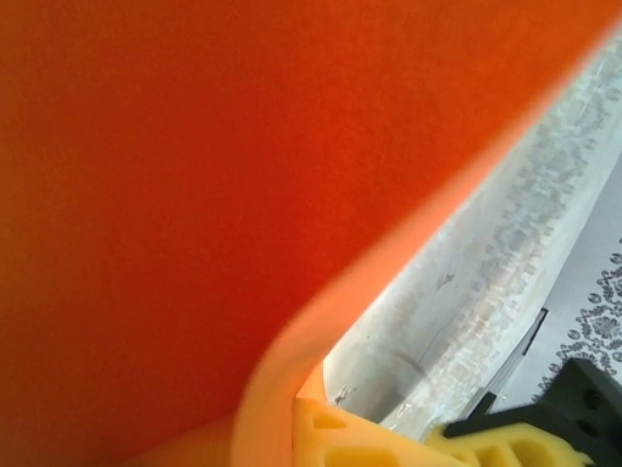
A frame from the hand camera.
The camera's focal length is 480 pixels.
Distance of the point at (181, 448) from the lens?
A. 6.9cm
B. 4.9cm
A.

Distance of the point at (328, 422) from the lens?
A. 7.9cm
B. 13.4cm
A.

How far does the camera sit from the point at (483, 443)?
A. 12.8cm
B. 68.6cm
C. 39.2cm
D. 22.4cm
A.

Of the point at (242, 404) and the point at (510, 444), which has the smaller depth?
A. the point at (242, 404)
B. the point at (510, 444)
A.

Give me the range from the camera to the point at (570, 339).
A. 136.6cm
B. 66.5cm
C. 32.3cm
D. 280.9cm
B.

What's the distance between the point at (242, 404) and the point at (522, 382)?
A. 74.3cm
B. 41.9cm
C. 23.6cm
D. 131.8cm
A.

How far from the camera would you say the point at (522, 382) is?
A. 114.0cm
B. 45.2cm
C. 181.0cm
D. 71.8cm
D.

